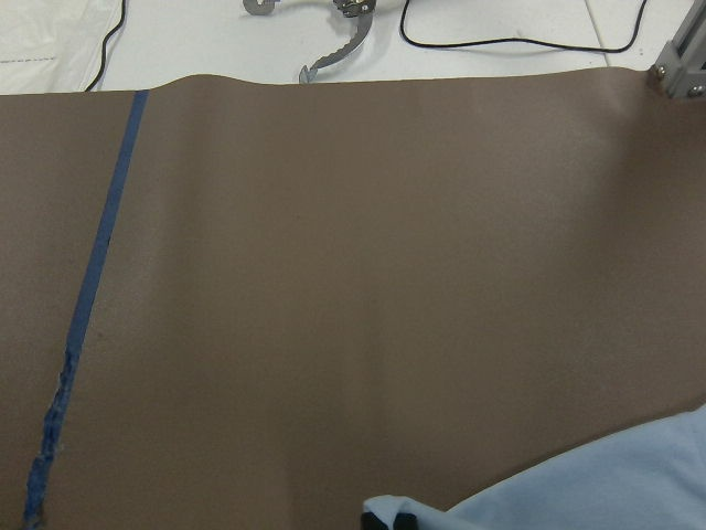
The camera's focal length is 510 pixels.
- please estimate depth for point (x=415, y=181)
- 32.6 cm
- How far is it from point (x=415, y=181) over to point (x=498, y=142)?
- 6.3 cm
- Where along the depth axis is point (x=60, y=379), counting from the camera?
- 27.4 cm
